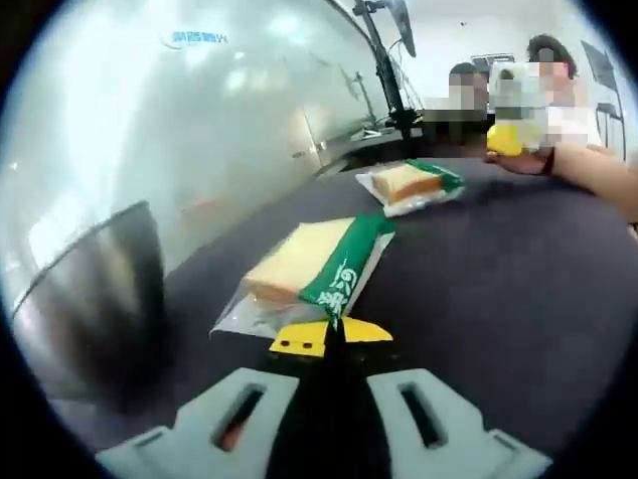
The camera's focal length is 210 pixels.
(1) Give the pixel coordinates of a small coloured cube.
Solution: Small coloured cube not found
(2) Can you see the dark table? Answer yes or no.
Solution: Yes
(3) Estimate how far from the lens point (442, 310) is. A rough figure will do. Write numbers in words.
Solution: Twelve centimetres
